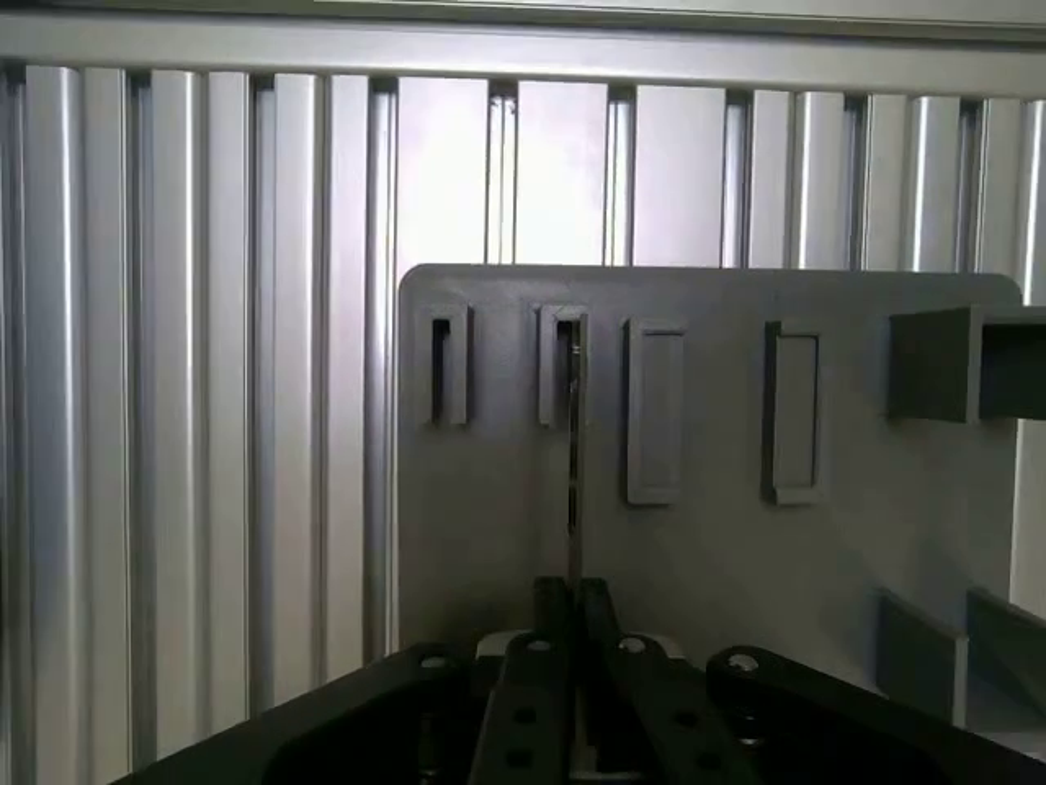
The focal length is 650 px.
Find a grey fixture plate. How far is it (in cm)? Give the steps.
Pixel: (713, 560)
Edge pixels: (399, 468), (1011, 482)
Size in pixels = sqrt((1011 - 399)**2 + (482 - 468)**2) = 612 px
True size ~ 20.7 cm
Depth = focal length * true size / size in pixels = 650 * 20.7 / 612 = 22.0 cm
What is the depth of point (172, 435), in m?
0.21
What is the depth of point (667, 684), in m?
0.09
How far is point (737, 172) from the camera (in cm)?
21.9
